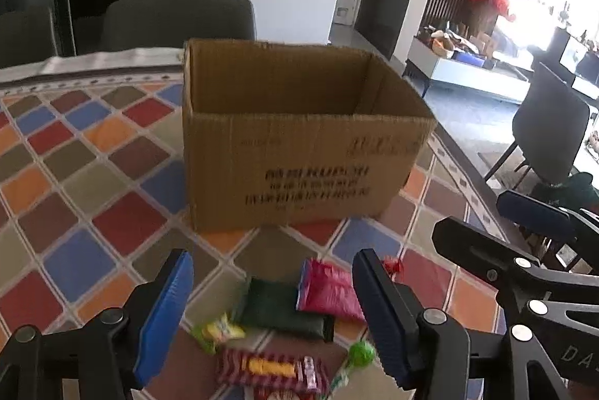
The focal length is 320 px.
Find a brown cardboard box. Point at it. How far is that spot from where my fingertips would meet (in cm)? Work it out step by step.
Where the fingertips would meet: pixel (271, 256), depth ≈ 13.1 cm
Brown cardboard box: pixel (295, 132), depth ≈ 24.8 cm
Ahead = object depth - fingertip depth = 24.8 - 13.1 = 11.7 cm
Right of the fingertips ≈ 1.8 cm
Down from the fingertips ≈ -6.6 cm
Total distance = √(ahead² + right² + down²) = √(11.7² + 1.8² + (-6.6)²) = 13.6 cm
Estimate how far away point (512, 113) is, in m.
2.510
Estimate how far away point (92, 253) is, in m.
0.287
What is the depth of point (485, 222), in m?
0.391
